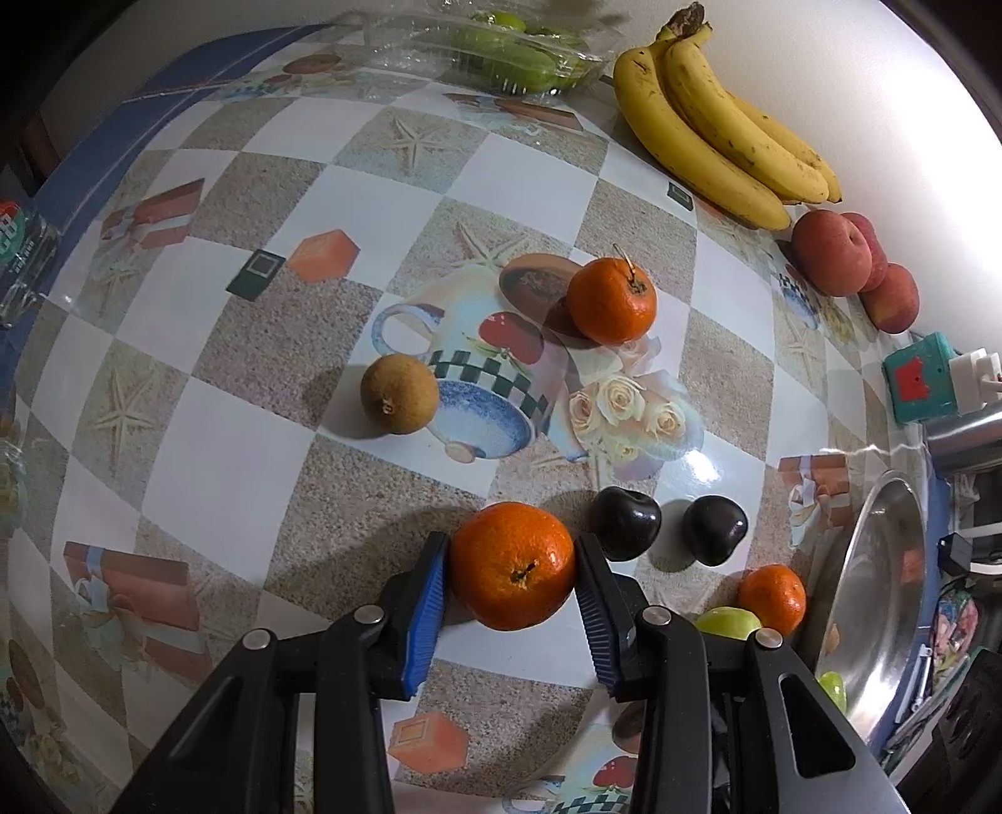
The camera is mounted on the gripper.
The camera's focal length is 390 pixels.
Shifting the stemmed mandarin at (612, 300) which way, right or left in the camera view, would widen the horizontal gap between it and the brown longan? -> right
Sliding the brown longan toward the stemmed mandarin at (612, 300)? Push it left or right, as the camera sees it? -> right
